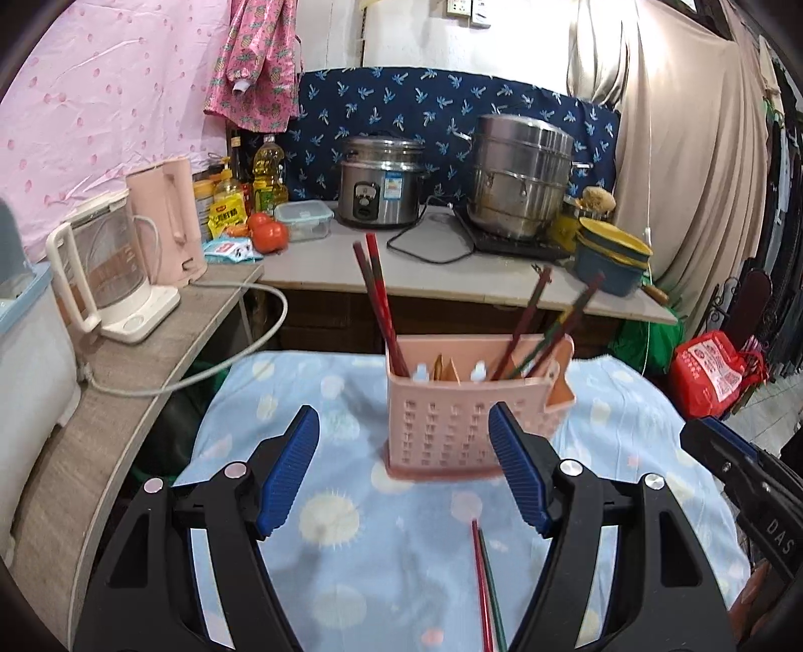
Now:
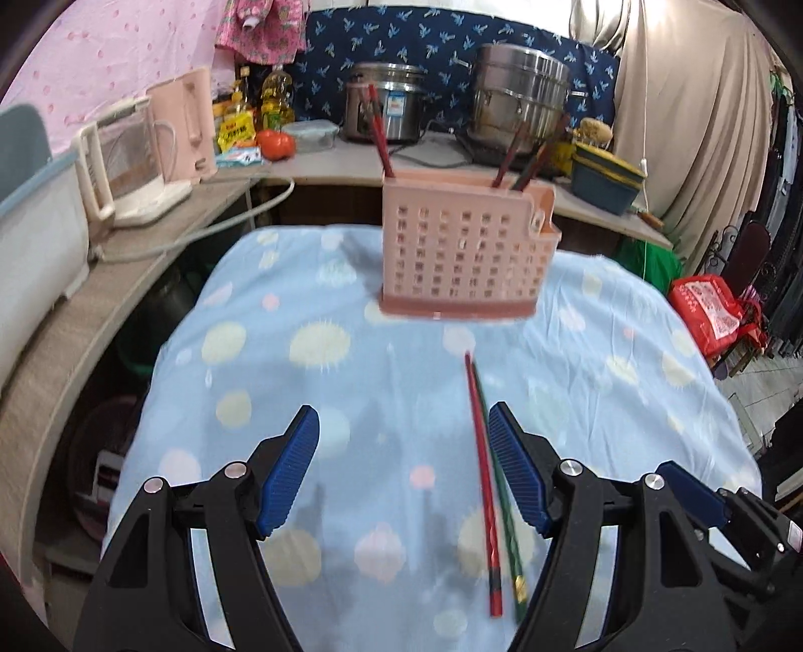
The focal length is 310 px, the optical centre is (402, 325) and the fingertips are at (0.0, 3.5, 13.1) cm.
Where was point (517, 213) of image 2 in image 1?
[533, 396]
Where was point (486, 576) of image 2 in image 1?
out of view
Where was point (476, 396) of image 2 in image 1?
[482, 564]
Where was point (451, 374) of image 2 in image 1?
[458, 542]
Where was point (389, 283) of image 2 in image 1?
[396, 455]
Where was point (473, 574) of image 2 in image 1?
out of view
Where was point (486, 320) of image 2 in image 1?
[492, 478]
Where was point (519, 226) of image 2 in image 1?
[534, 407]
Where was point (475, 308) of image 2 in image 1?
[482, 470]
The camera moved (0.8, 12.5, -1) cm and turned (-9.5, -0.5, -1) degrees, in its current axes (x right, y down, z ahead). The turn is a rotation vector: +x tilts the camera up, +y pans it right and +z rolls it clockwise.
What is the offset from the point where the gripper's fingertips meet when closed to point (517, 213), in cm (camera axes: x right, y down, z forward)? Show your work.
Same point in image 1: (533, 396)
Lens distortion: too large to triangulate
Estimated depth ≈ 25.7 cm
Right of the camera ≈ 10.6 cm
Down from the camera ≈ -10.3 cm
Offset = (right, down, depth) - fingertips = (10.6, -10.3, 25.7) - (0.0, 3.5, 13.1) = (10.6, -13.8, 12.6) cm
Is that point where the fingertips would close? no
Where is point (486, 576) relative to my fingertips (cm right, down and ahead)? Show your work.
Same point in image 1: out of view, so can't triangulate
Estimated depth ≈ 15.5 cm
Right of the camera ≈ 5.8 cm
Down from the camera ≈ 17.3 cm
Offset = (right, down, depth) - fingertips = (5.8, 17.3, 15.5) - (0.0, 3.5, 13.1) = (5.8, 13.8, 2.4) cm
Is that point where the fingertips would close? no
